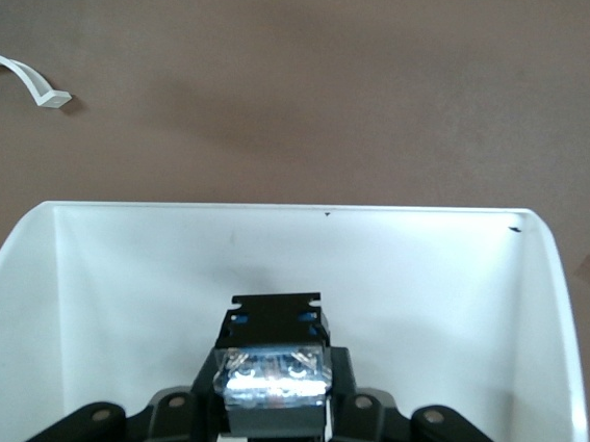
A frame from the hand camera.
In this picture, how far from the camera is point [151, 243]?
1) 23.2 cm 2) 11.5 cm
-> 1) 23.2 cm
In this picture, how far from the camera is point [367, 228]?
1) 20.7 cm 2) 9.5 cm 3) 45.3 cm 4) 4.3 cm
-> 1) 20.7 cm
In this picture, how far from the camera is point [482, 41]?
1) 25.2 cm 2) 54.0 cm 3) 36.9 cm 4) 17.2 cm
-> 3) 36.9 cm
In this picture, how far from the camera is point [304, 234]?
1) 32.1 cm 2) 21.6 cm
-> 2) 21.6 cm
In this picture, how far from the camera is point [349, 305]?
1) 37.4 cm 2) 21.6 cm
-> 2) 21.6 cm
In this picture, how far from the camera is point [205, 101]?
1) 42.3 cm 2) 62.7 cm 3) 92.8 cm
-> 1) 42.3 cm
